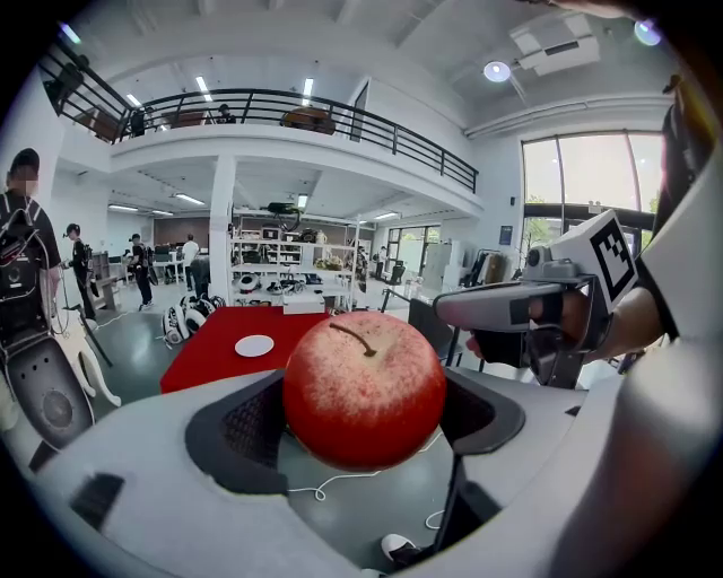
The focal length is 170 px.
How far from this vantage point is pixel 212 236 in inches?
74.11

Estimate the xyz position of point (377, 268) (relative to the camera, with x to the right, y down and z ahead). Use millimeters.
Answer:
(625, -690, 6421)

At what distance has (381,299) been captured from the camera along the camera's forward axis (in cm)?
485.6

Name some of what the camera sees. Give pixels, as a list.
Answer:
- red apple (364, 390)

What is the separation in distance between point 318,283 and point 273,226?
56.50 inches

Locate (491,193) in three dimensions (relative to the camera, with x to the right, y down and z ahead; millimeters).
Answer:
(3359, -2390, 3432)

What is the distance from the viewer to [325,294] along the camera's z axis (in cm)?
281.9

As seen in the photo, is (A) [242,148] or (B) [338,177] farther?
(B) [338,177]

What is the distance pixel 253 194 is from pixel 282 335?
5.403 metres

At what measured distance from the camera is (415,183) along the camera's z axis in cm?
284.8

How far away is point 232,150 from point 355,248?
7.845 ft

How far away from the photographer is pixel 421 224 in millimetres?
5635

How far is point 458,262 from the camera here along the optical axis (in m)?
4.030

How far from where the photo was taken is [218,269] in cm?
201.9

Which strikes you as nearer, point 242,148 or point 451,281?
point 242,148

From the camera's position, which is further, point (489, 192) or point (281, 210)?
point (489, 192)

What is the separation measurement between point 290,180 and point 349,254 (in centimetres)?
223.7

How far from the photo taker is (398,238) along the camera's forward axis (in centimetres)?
629.2
